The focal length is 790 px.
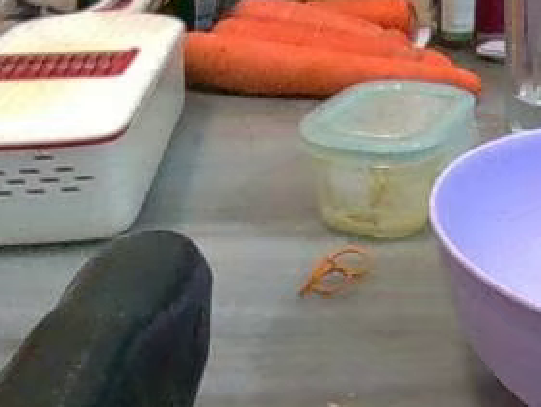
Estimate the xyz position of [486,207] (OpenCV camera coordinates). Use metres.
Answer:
(0.070, 0.001, 0.246)

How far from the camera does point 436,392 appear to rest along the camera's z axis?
9.50 inches

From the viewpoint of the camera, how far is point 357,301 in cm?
29.4

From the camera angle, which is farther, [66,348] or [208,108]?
[208,108]

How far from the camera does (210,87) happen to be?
0.554 metres

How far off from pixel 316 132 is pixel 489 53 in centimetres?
31.2

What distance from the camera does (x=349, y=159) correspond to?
0.317 m

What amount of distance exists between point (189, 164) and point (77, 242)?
0.312 feet

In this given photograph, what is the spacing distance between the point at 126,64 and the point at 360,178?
0.456ft

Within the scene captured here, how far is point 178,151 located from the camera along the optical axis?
45.1 cm

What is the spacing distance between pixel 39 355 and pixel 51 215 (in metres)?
0.277

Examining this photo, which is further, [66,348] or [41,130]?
[41,130]

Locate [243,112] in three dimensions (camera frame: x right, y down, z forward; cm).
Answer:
(-1.5, -5.7, 50.7)

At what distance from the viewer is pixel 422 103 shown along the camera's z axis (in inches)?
14.19

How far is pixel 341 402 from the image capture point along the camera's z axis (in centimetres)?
24.3

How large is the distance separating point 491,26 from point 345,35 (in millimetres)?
166

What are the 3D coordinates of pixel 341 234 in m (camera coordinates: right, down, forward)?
(0.032, 0.014, 0.344)

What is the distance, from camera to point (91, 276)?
3.44 inches

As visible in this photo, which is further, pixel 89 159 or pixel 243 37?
pixel 243 37

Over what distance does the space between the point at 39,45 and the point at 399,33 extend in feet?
0.835

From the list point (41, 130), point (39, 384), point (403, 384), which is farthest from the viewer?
point (41, 130)

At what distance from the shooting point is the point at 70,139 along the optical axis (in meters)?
0.321

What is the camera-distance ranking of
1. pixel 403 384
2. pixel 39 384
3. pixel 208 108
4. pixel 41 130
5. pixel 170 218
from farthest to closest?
1. pixel 208 108
2. pixel 170 218
3. pixel 41 130
4. pixel 403 384
5. pixel 39 384
